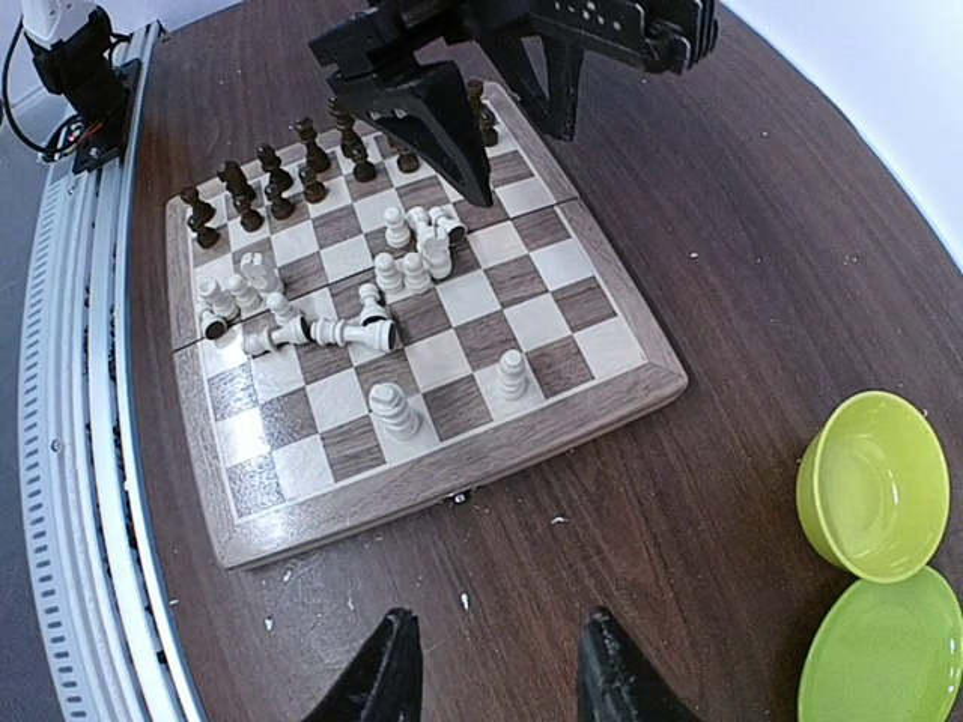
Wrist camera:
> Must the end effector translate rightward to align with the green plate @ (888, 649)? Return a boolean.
True
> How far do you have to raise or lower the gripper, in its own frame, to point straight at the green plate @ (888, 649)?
Down 7.1 inches
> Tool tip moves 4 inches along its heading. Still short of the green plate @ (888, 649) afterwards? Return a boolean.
False
